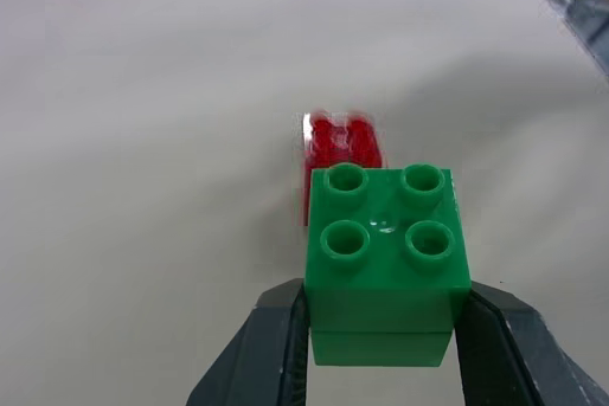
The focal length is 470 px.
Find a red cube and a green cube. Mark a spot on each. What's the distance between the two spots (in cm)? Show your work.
Red cube: at (339, 146), depth ≈ 21.1 cm
Green cube: at (384, 263), depth ≈ 9.4 cm
Difference in the image plane ≈ 5.5 cm
Depth difference = 21.1 - 9.4 = 11.7 cm
Distance = sqrt(difference in the image plane^2 + depth difference^2) = sqrt(5.5^2 + 11.7^2) = 12.9 cm
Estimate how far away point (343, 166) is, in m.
0.10
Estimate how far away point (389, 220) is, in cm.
10.0
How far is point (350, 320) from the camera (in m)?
0.10
